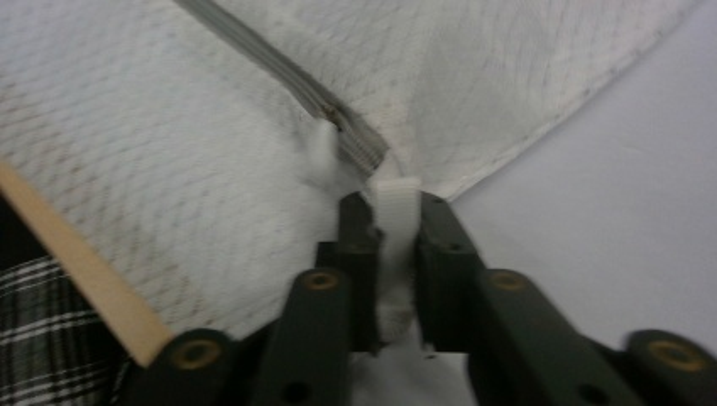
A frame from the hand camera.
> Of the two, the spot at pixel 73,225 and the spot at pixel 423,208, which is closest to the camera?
The spot at pixel 423,208
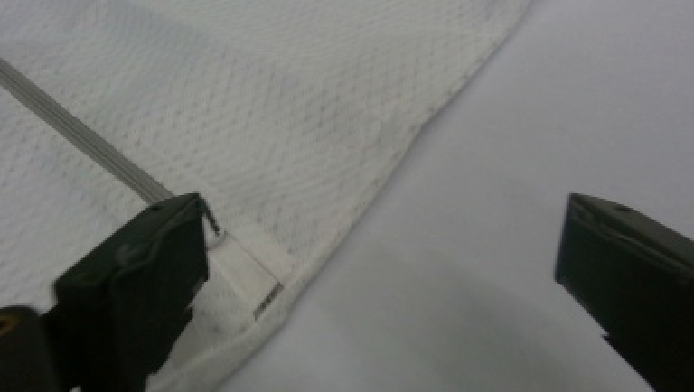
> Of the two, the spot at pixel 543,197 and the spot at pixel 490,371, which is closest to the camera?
The spot at pixel 490,371
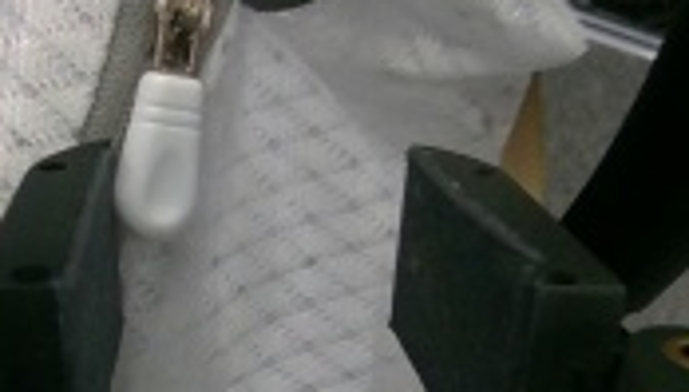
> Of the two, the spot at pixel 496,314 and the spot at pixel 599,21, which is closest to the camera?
The spot at pixel 496,314
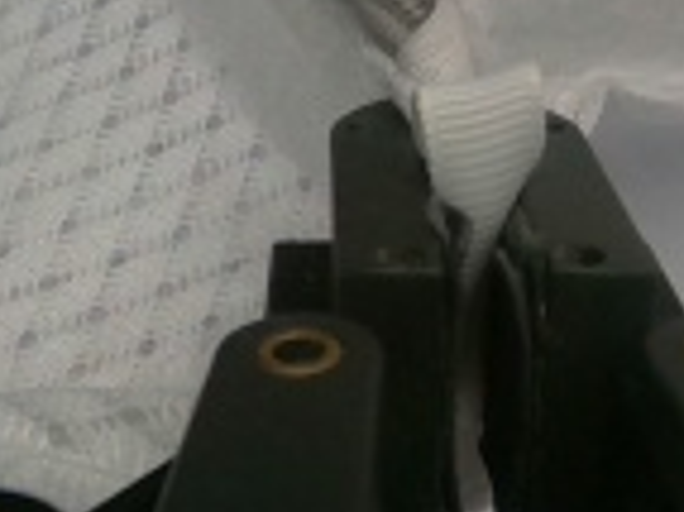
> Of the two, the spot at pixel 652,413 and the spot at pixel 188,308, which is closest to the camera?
The spot at pixel 652,413
